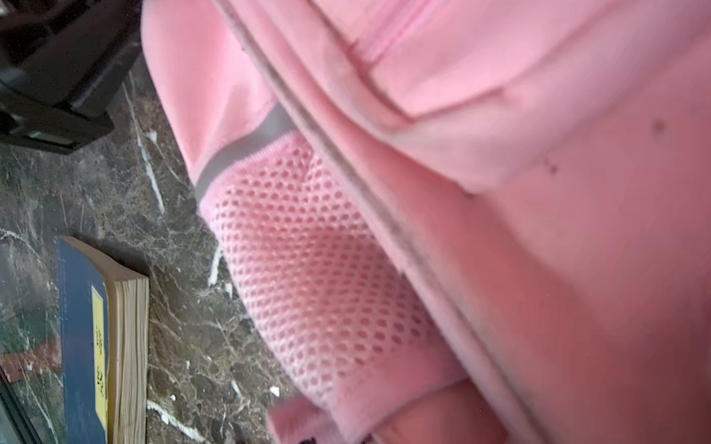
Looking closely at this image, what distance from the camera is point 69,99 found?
127 mm

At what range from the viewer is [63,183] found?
28.0 centimetres

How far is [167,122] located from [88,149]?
4.18 inches

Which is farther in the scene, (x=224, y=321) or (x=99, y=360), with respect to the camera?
(x=99, y=360)

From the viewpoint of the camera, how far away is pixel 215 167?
0.341 feet

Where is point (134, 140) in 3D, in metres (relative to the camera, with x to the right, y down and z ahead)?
(-0.137, -0.047, 0.215)

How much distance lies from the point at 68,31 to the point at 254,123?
6.5 centimetres

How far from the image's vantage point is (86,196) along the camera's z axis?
0.26 m

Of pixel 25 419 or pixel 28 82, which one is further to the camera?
pixel 25 419

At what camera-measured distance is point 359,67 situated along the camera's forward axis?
7.9 centimetres

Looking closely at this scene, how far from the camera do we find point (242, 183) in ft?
0.32

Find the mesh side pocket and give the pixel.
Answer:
[311,281]

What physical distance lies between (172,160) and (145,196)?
0.121ft

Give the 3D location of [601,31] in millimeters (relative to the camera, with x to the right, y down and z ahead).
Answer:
(37, -27, 58)

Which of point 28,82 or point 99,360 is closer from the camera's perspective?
point 28,82

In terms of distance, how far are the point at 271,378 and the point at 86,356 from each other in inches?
7.34

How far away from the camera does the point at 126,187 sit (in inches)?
8.82

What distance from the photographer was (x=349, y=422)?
2.99 inches
